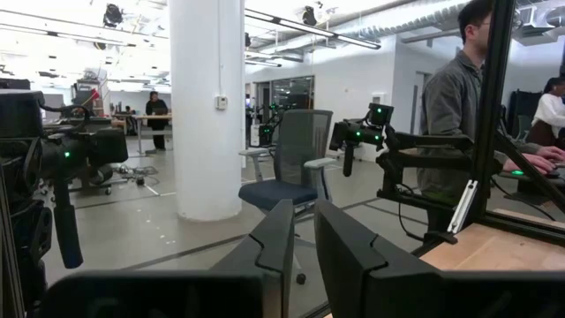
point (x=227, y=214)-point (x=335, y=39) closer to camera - Point (x=227, y=214)
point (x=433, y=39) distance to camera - 5.66 m
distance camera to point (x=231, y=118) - 2.74 m
